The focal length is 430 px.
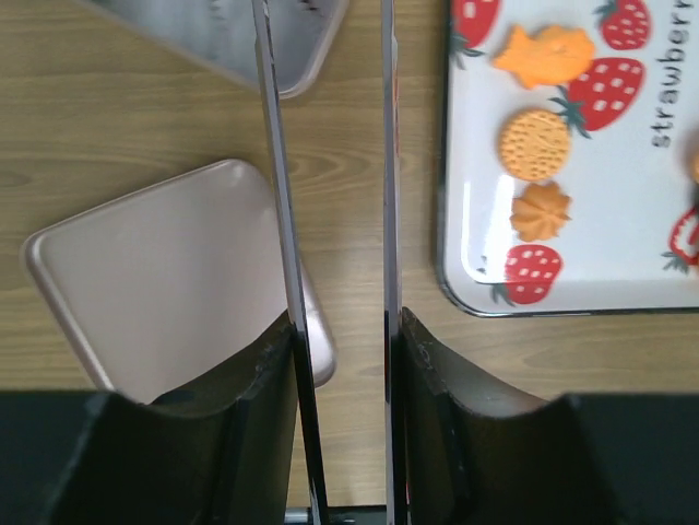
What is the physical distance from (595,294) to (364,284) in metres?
0.179

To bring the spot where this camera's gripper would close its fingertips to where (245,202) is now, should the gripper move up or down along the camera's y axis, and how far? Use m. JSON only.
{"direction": "up", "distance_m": 0.062}

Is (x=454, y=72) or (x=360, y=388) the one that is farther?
(x=360, y=388)

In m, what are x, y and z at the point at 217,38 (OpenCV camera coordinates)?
(-0.088, -0.147, 0.275)

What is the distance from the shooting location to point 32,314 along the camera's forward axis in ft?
1.065

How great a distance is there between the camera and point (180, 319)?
0.329 m

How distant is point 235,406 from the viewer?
0.228 feet

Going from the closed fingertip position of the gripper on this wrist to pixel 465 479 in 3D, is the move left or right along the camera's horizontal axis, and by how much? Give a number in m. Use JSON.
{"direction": "right", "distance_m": 0.018}

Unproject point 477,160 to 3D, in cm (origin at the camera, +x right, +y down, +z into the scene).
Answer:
(8.8, -7.4, 30.0)

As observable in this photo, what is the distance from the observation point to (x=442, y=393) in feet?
0.252

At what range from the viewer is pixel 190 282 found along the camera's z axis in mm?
321

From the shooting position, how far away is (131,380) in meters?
0.341

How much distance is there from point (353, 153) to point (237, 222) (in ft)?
0.316

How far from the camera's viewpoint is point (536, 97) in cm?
29.1

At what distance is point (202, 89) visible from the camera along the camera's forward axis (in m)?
0.287

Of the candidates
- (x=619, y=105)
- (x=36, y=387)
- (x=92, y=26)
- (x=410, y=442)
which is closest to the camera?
(x=410, y=442)

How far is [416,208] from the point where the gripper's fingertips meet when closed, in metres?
0.181

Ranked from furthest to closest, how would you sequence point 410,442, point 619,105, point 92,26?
point 619,105 → point 92,26 → point 410,442

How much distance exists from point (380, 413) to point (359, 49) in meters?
0.279

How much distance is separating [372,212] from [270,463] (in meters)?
0.237

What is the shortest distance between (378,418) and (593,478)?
1.133ft

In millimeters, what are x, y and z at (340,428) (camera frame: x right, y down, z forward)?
(-11, 137, 360)

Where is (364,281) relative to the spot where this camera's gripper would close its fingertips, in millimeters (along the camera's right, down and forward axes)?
(10, -6, 177)

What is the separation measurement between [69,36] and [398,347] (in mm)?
304

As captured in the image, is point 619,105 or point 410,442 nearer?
point 410,442

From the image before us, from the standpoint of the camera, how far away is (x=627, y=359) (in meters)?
0.353
